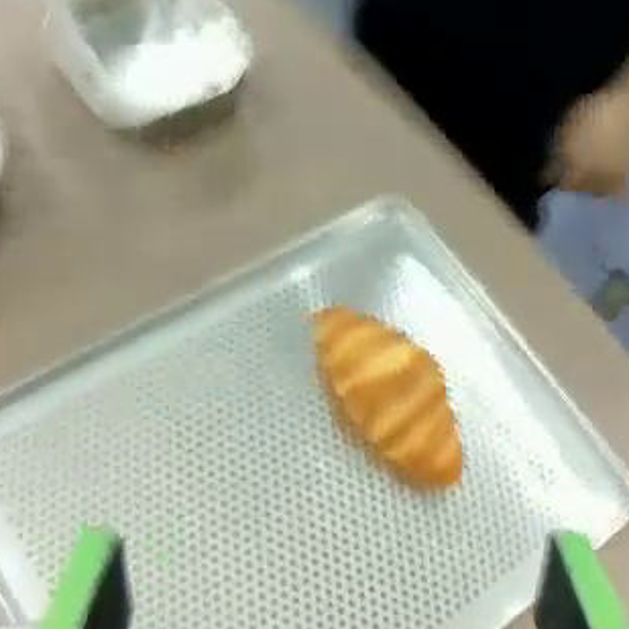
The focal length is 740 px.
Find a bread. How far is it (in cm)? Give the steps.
Position in the image: (387, 393)
Opposite edges: (365, 314), (412, 487)
Size in the image = sqrt((412 - 365)^2 + (487 - 314)^2) = 179 px
Real size: about 12.1 cm
Distance = focal length * real size / size in the image = 740 * 12.1 / 179 = 50.0 cm
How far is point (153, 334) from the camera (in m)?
0.51
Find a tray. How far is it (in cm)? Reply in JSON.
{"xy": [212, 528], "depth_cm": 45.6}
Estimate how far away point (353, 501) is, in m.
0.48
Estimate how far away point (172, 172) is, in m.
0.58
